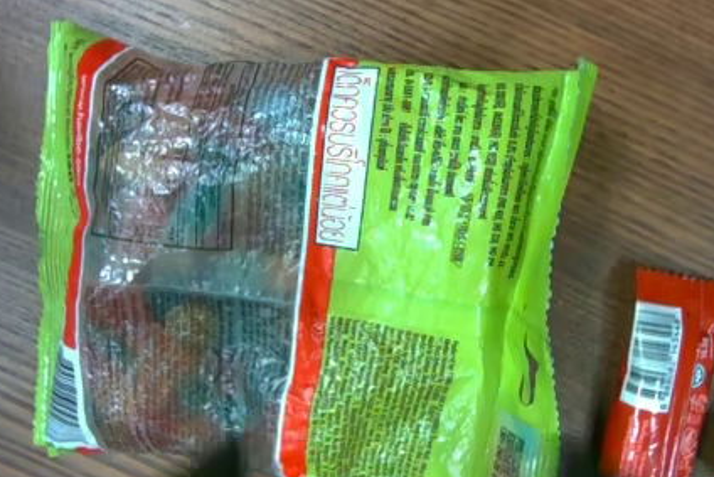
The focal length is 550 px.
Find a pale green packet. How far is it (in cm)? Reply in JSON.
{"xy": [389, 166], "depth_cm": 14.5}
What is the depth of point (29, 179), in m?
0.185
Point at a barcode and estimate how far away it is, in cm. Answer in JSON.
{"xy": [659, 319], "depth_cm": 16.7}
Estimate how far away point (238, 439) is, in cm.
16.4
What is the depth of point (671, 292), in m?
0.169
